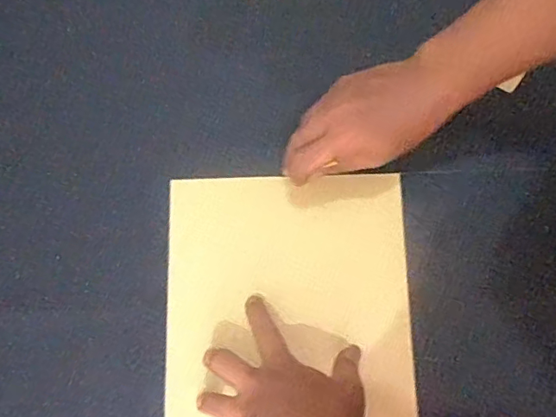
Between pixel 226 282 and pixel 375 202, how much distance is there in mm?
157

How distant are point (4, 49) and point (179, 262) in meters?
0.33

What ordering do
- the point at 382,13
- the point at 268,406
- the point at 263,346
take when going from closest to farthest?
1. the point at 268,406
2. the point at 263,346
3. the point at 382,13

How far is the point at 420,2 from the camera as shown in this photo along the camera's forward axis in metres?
0.53

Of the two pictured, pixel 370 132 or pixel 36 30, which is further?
pixel 36 30

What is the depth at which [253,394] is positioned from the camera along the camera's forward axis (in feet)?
1.27

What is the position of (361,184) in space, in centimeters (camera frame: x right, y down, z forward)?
(7.9, -2.2, 47.8)

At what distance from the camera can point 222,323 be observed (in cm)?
46.5

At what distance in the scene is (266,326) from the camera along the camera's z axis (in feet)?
1.40

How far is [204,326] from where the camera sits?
0.47 meters

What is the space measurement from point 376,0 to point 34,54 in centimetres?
38.4

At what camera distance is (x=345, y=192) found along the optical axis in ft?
1.57

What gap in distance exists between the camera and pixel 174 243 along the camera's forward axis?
0.47 m

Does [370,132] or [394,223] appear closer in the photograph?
[370,132]

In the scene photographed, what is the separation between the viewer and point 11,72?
0.57 m

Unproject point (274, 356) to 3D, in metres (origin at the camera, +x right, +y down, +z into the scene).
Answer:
(-0.003, 0.117, 0.400)

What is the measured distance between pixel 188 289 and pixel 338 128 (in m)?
0.20

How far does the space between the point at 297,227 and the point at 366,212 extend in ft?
0.22

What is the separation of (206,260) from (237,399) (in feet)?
0.43

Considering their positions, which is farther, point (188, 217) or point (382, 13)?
point (382, 13)

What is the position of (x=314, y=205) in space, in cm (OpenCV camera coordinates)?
(3.5, -0.3, 48.3)

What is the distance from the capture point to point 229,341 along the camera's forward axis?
455 millimetres

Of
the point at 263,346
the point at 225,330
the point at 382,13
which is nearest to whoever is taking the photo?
the point at 263,346
